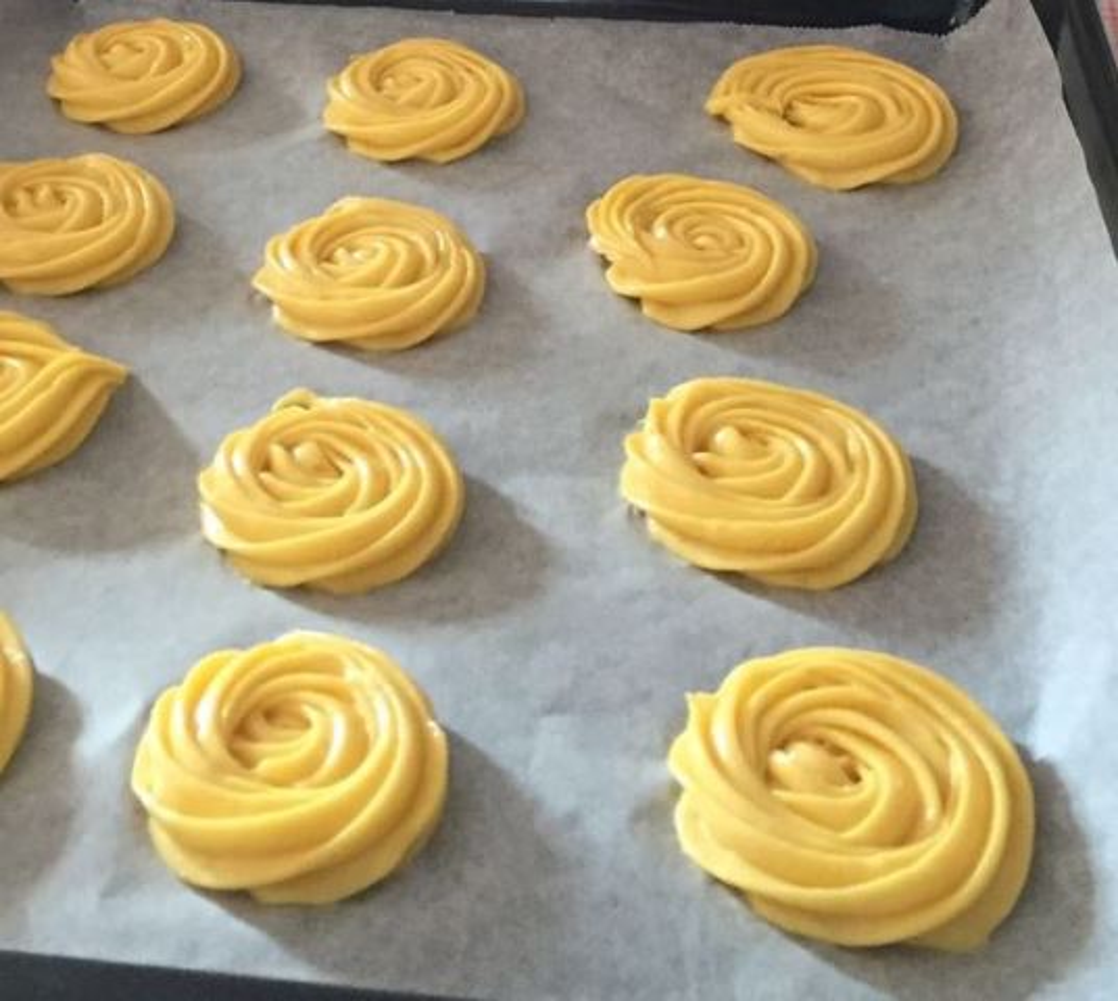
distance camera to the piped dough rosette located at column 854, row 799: 52.3 cm.
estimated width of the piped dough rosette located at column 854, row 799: 7.5 cm.
